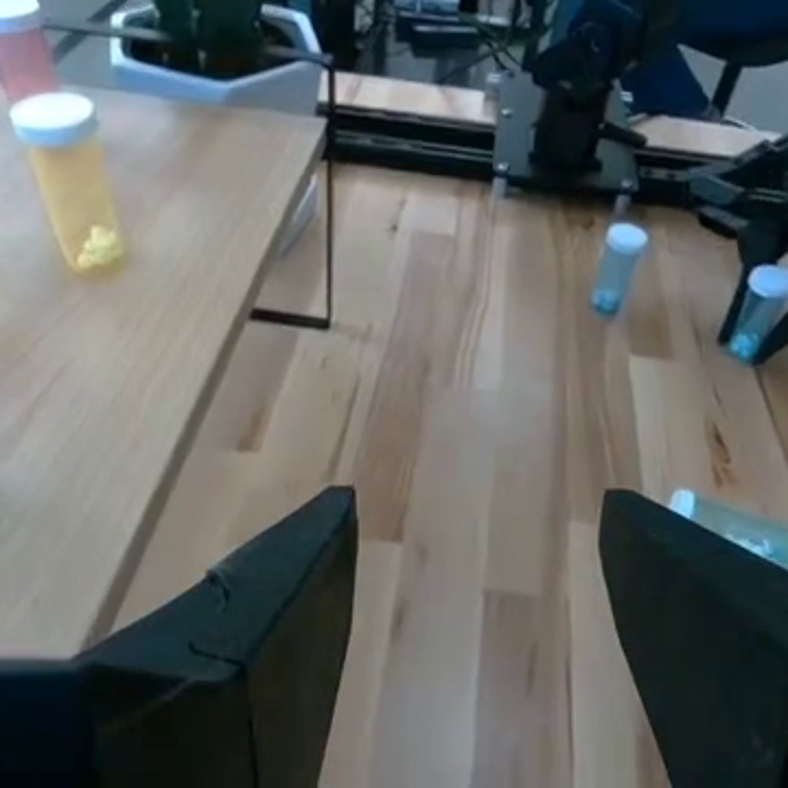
Without moving the gripper, would the pink bottle at (31,79) need to be moved left to get in line with it?
no

gripper goes 40 cm forward, fingertips past the pink bottle at (31,79)?
yes

